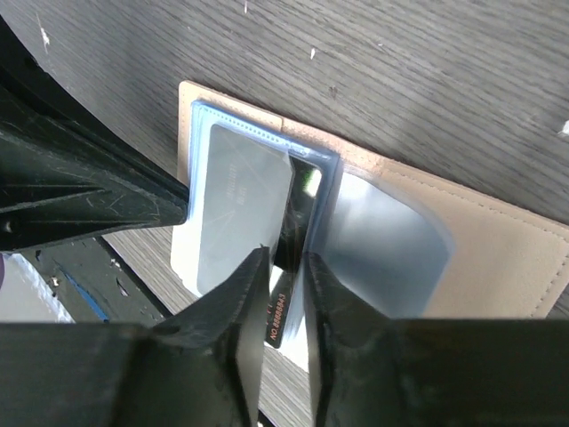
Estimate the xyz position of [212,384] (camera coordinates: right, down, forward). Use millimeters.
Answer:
(-10, 24, 53)

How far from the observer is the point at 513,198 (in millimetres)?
108

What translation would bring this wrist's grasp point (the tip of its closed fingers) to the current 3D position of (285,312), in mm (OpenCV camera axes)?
(1, 24, 13)

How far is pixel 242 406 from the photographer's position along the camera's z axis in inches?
2.72

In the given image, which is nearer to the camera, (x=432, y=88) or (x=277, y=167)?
(x=432, y=88)

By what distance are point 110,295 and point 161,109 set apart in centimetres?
15.5

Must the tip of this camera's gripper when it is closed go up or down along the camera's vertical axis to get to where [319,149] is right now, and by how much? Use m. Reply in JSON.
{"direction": "up", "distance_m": 0.040}

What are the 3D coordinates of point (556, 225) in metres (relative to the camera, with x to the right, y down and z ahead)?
(0.073, 0.003, 0.101)

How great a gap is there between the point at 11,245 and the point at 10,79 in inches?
2.71

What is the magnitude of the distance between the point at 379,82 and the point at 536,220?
61mm

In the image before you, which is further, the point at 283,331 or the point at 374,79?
the point at 283,331

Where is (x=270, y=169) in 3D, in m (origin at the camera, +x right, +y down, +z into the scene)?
(-0.005, -0.017, 0.147)

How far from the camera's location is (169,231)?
213mm

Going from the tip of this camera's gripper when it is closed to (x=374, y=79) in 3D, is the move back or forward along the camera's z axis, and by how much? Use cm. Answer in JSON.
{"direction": "back", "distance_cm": 2.7}

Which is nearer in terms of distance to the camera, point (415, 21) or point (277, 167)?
point (415, 21)

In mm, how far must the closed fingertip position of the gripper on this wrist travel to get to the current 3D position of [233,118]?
58

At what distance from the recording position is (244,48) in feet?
0.491

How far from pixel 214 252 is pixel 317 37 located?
0.102m

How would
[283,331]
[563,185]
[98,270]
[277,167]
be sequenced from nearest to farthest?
[563,185] → [277,167] → [283,331] → [98,270]

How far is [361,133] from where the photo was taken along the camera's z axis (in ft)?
0.425

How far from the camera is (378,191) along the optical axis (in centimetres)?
12.4

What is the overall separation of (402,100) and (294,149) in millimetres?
40

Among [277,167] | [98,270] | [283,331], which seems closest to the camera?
[277,167]

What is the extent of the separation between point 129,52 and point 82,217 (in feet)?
0.281

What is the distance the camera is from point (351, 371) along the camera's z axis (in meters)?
0.047

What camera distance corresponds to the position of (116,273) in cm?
26.4

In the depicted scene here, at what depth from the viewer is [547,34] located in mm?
93
